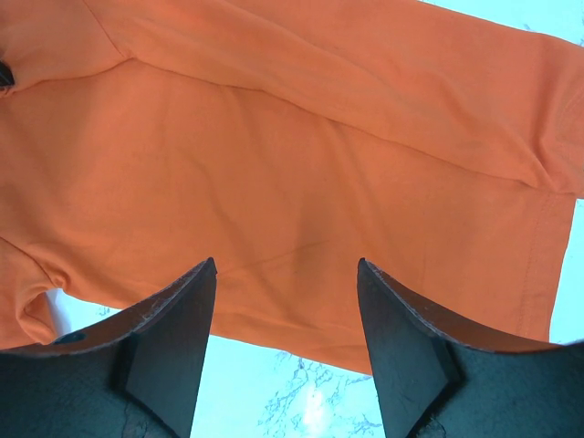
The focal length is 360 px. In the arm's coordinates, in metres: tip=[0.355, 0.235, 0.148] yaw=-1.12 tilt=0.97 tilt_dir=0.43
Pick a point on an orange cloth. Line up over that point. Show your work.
Orange cloth: pixel (286, 140)
Where the gripper would land: (283, 263)
Error right in the image ≈ 0.004 m
Error up in the image ≈ 0.097 m
Image right, in the arm's axes = (cos(yaw), sin(yaw)) = (cos(-1.12), sin(-1.12)) = (0.436, -0.900)
Image up, in the arm's axes = (-sin(yaw), cos(yaw)) = (0.900, 0.436)
Move = error right * image right + error up * image up = 0.004 * (0.436, -0.900) + 0.097 * (0.900, 0.436) = (0.089, 0.039) m
Target = tip + move = (0.355, 0.235) + (0.089, 0.039) = (0.444, 0.274) m
Length of the move = sqrt(0.089^2 + 0.039^2) = 0.097 m
Lined up to begin with (within 0.02 m)? 0.097 >= 0.02, so no
